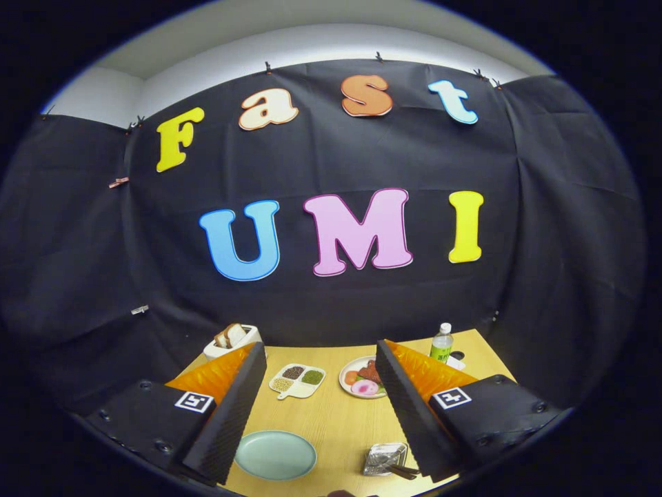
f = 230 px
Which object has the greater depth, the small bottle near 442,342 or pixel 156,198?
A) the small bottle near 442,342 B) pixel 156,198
B) pixel 156,198
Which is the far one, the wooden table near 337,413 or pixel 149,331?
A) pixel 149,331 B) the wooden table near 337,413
A) pixel 149,331
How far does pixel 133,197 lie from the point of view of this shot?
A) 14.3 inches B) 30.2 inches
B) 30.2 inches
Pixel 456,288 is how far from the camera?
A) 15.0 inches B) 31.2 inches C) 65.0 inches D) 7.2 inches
B) 31.2 inches
